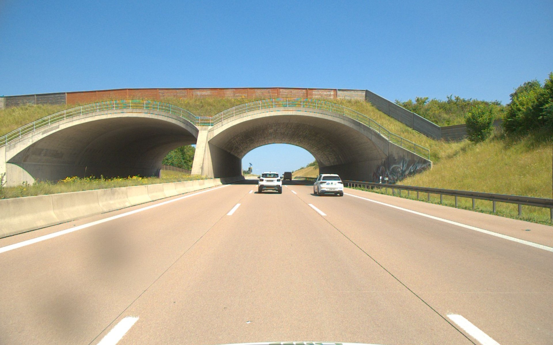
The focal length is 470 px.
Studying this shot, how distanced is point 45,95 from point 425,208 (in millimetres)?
56336

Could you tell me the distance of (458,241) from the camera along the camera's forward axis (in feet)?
35.2

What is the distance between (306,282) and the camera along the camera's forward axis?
6.56 m

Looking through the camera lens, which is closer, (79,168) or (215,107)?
(215,107)

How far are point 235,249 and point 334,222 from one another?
6.02m

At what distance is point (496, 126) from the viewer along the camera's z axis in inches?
1855

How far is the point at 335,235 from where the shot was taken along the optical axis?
38.1ft

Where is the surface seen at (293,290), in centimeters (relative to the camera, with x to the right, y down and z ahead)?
(16, 152, 611)

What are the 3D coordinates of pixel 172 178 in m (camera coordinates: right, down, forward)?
(-7.77, 0.62, 33.16)

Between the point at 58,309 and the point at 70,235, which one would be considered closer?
the point at 58,309

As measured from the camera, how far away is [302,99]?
202ft

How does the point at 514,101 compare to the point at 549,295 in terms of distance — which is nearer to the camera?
the point at 549,295

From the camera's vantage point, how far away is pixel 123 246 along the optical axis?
9550mm

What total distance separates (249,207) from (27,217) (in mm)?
9824

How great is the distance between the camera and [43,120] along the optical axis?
2223 inches

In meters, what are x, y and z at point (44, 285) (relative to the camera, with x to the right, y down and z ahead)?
(-3.16, 1.49, 6.22)

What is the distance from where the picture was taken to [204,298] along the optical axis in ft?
18.5

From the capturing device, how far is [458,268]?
7.64m

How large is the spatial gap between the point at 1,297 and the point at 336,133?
61.8m

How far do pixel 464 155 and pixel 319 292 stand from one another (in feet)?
131

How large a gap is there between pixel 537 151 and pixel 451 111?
105 ft

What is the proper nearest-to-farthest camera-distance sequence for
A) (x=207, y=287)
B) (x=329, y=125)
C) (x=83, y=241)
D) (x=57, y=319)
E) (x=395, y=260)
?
1. (x=57, y=319)
2. (x=207, y=287)
3. (x=395, y=260)
4. (x=83, y=241)
5. (x=329, y=125)

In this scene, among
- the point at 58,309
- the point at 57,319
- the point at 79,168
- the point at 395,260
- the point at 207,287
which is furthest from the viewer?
the point at 79,168
